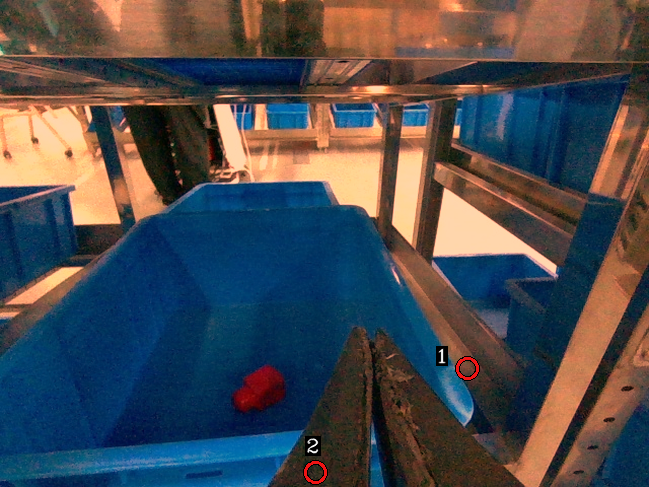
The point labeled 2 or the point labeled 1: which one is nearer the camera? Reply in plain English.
The point labeled 2, it seems.
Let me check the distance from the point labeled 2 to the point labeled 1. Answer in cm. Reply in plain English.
Around 55 cm.
